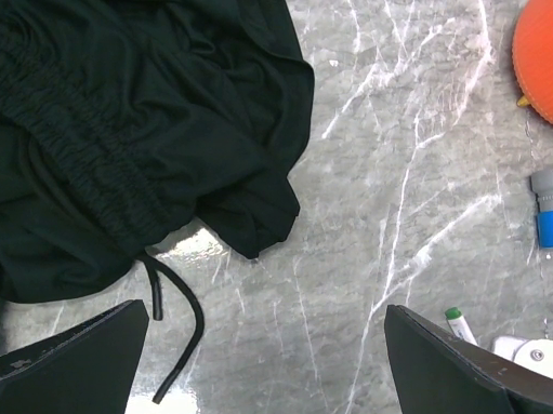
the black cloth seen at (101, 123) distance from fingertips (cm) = 20
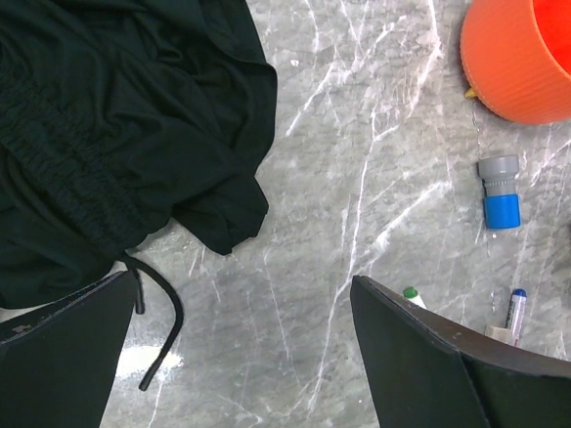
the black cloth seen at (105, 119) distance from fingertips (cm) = 17
